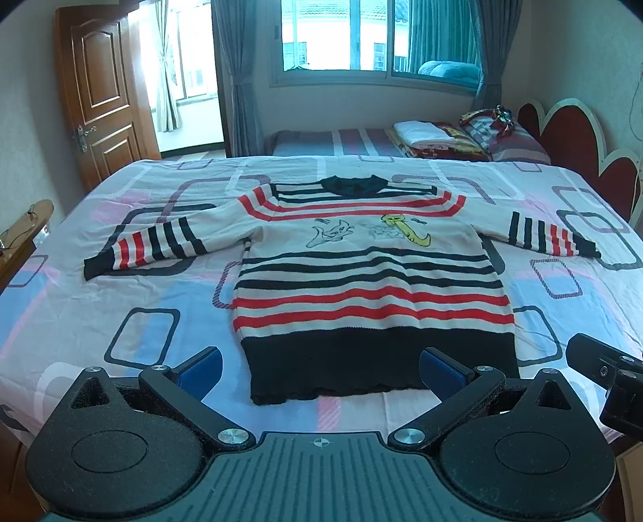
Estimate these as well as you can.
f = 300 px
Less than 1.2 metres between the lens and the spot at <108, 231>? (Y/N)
Y.
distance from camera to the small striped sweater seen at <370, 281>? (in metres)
About 0.439 metres.
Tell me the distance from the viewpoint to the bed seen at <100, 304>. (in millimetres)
About 403 millimetres.
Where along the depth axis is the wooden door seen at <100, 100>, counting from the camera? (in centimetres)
About 133.2 centimetres.
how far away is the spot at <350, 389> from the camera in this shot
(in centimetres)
About 31.7 centimetres.
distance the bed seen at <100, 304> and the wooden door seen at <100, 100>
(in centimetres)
About 195.7 centimetres.
